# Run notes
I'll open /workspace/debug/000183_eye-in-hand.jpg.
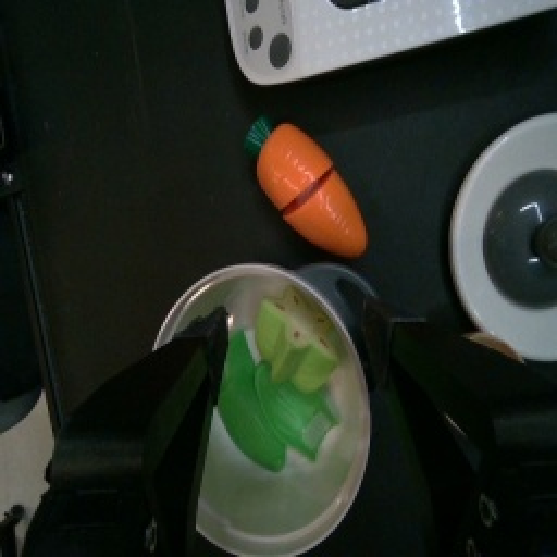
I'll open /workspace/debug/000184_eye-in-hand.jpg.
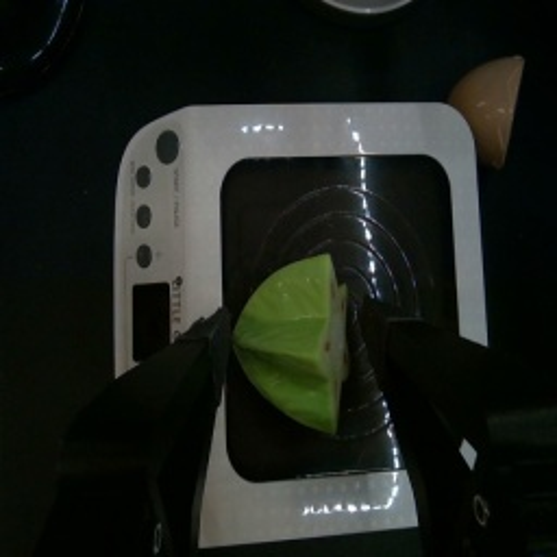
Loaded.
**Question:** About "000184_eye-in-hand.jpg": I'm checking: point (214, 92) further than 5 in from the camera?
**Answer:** yep

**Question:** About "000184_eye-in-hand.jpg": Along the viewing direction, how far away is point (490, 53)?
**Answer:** 8.4 in

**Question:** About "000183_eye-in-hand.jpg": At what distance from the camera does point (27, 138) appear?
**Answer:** 11.6 in

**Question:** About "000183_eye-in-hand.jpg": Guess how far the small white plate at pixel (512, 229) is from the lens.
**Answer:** 8.2 in

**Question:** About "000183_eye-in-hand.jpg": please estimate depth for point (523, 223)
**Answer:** 8.1 in

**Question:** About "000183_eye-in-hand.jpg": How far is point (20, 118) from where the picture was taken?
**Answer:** 11.6 in

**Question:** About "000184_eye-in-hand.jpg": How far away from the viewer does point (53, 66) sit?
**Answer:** 7.7 in

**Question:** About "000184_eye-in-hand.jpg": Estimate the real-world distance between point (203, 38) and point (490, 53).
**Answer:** 7.1 in

